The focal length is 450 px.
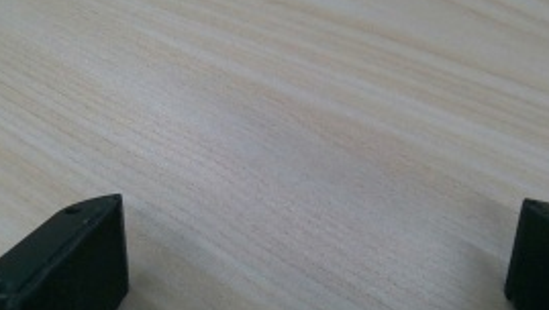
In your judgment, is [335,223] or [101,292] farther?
[335,223]

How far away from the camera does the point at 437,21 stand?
14.4 centimetres

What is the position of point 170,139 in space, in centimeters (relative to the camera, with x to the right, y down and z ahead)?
(-2.8, -0.4, 12.1)

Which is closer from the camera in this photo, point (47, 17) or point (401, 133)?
point (401, 133)

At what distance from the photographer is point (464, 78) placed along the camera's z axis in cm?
13.2

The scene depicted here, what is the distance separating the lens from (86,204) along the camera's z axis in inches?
3.06

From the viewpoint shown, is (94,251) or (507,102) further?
(507,102)

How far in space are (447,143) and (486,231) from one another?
26 mm

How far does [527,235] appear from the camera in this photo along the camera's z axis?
8.0 cm

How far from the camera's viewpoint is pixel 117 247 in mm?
79

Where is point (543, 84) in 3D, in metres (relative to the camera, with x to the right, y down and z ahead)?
(0.079, -0.020, 0.131)

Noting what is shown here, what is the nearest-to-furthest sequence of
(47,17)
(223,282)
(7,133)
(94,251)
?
(94,251) < (223,282) < (7,133) < (47,17)

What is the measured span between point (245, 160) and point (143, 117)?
0.032m

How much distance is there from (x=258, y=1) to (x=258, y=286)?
9.4cm

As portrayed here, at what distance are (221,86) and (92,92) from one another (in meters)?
0.037

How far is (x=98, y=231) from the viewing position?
0.072 metres

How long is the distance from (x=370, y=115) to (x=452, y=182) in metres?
0.028

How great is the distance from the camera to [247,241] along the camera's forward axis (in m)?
0.106

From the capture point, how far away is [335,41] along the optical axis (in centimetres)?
13.9

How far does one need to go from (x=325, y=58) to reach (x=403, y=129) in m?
0.033

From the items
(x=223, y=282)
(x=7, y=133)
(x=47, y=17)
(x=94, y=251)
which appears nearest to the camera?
(x=94, y=251)

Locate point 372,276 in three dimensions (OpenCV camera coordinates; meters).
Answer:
(0.023, 0.028, 0.102)

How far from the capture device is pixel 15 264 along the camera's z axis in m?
0.060
